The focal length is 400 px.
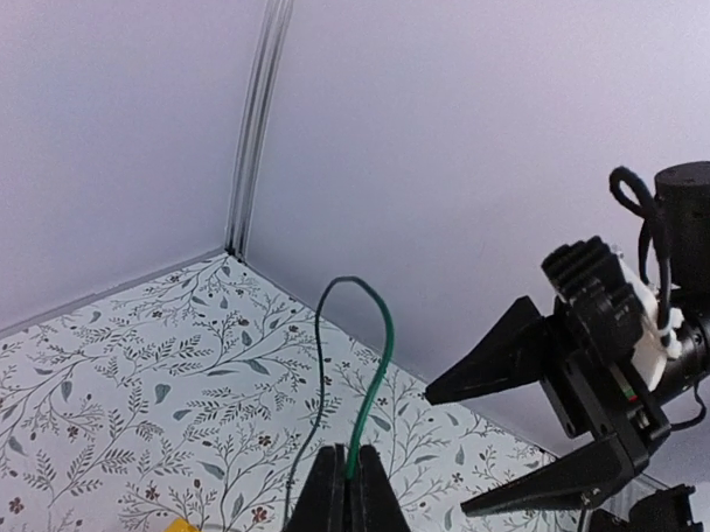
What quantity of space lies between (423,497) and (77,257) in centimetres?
54.9

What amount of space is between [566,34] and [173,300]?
0.638 meters

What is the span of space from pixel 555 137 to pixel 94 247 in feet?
2.081

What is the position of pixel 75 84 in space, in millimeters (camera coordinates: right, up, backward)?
(-333, 216, -360)

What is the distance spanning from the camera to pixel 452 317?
1.848 feet

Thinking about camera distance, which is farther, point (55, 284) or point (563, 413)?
point (55, 284)

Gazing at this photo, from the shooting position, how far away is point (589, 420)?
0.170 m

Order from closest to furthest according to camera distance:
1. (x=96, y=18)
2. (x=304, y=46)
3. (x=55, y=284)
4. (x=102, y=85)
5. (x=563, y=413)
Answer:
(x=563, y=413) → (x=96, y=18) → (x=102, y=85) → (x=55, y=284) → (x=304, y=46)

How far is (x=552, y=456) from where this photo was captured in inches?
18.94

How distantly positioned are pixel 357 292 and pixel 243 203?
0.269 metres

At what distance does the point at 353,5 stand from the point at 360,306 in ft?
1.539

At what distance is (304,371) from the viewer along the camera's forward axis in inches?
20.02

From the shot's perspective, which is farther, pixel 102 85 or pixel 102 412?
pixel 102 85

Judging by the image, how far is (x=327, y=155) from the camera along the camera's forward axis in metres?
0.594

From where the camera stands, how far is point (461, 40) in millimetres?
433

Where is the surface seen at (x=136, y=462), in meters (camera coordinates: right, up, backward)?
(-0.219, -0.200, -0.326)

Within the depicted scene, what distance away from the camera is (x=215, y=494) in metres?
0.329

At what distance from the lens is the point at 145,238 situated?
0.573m

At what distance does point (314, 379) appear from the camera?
1.646ft

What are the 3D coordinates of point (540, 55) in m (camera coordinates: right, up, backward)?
(0.220, 0.246, -0.390)

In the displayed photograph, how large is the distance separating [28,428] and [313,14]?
0.669m

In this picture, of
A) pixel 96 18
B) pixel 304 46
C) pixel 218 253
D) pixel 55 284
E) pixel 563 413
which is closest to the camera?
pixel 563 413
